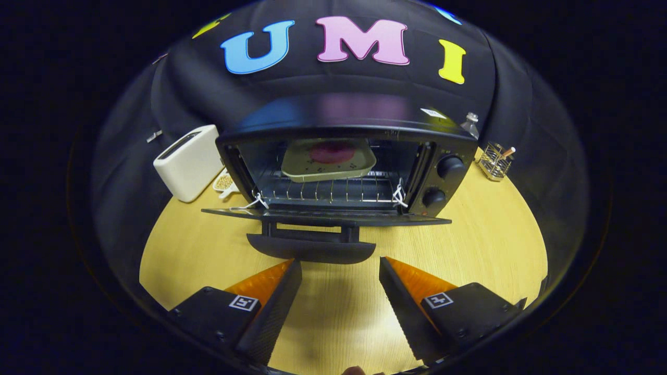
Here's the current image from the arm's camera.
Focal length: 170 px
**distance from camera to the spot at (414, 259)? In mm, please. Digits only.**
228

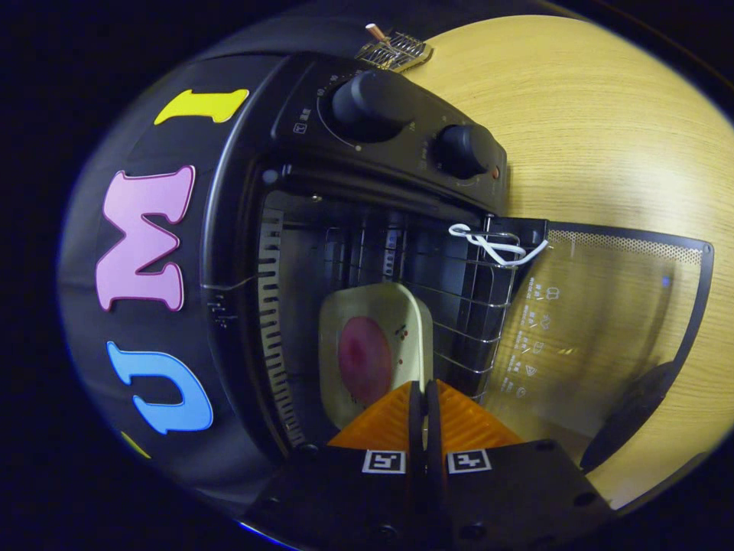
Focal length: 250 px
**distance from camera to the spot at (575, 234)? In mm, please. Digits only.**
129

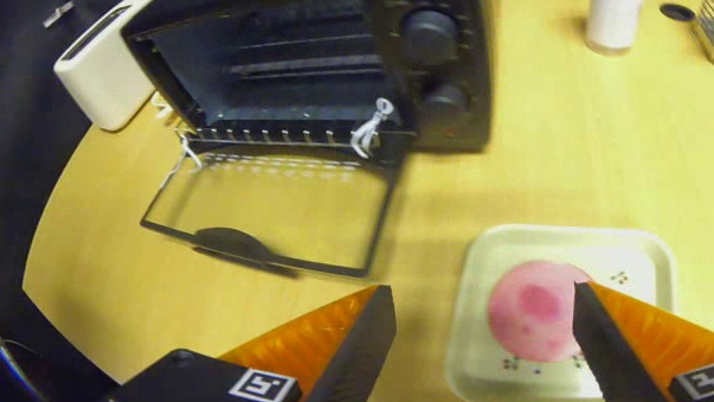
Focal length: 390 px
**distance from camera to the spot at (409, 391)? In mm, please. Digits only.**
242

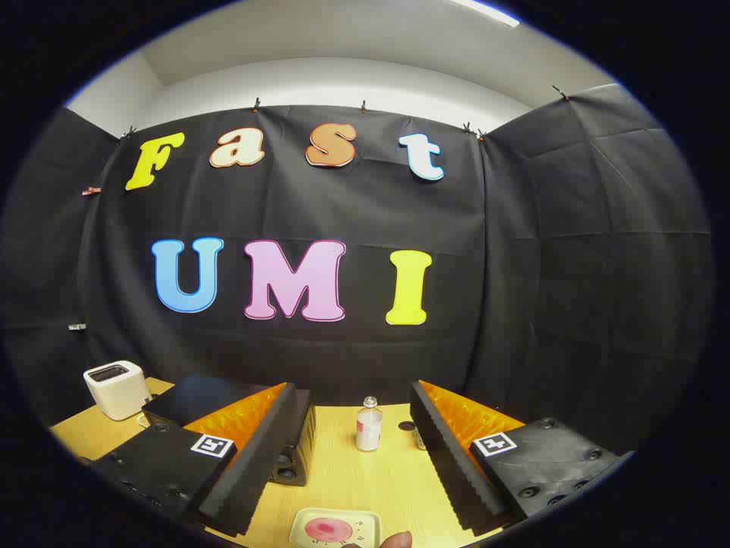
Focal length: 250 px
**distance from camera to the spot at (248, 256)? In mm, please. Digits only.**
807

